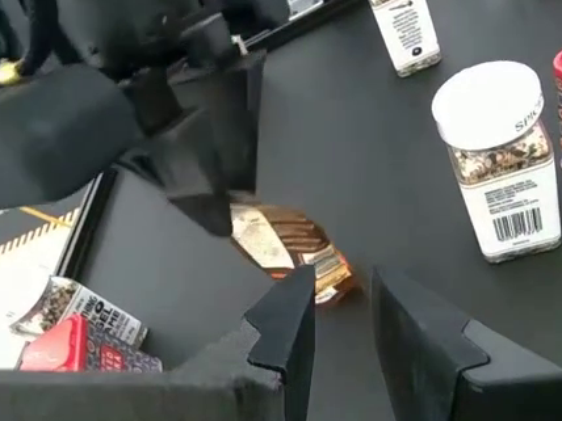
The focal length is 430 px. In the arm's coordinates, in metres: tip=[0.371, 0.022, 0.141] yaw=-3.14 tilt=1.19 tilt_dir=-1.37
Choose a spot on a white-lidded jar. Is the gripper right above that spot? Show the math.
White-lidded jar: at (489, 100)
Where the gripper would land: below the image
Error right in the image: about 0.060 m
Error up in the image: about 0.101 m
Image right, in the arm's axes = (cos(yaw), sin(yaw)) = (cos(-3.14), sin(-3.14)) = (-1.000, -0.002)
Image up, in the arm's axes = (-sin(yaw), cos(yaw)) = (0.002, -1.000)
Move = error right * image right + error up * image up = 0.060 * (-1.000, -0.002) + 0.101 * (0.002, -1.000) = (-0.060, -0.101) m
Goal = tip + move = (0.371, 0.022) + (-0.060, -0.101) = (0.311, -0.079) m
Distance to move = sqrt((-0.060)^2 + (-0.101)^2) = 0.117 m
Lined up (within 0.02 m)? 0.117 >= 0.02, so no
